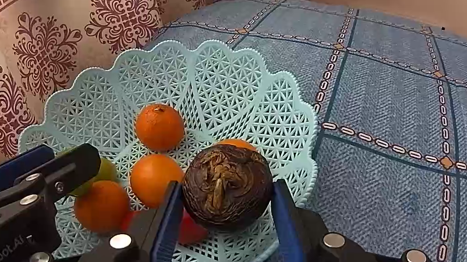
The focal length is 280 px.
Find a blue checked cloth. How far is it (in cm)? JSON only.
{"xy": [453, 149], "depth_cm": 18.7}
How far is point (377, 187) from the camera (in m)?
0.18
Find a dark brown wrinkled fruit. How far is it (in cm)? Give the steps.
Pixel: (228, 180)
Edges: (183, 180), (271, 194)
Size in pixels = √((271 − 183)² + (194 − 180)²) = 89 px
Actual size ≈ 3.7 cm
Distance from the camera = focal length × actual size ÷ size in pixels = 280 × 3.7 ÷ 89 = 11.6 cm
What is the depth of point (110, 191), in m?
0.17
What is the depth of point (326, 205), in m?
0.18
